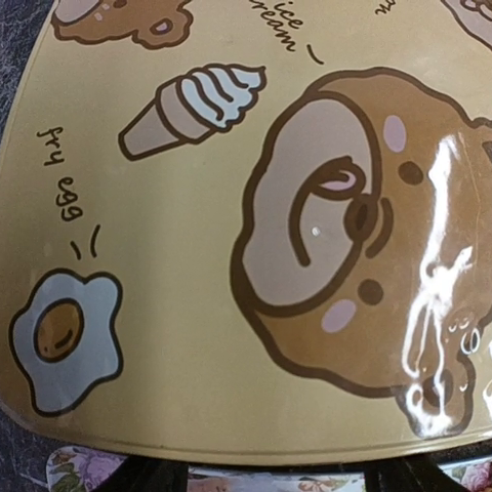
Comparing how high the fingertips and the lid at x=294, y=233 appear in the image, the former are lower.
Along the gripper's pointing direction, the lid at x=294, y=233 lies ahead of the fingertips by 0.7 cm.
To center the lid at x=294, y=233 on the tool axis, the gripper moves 0.3 cm right and 5.9 cm up.
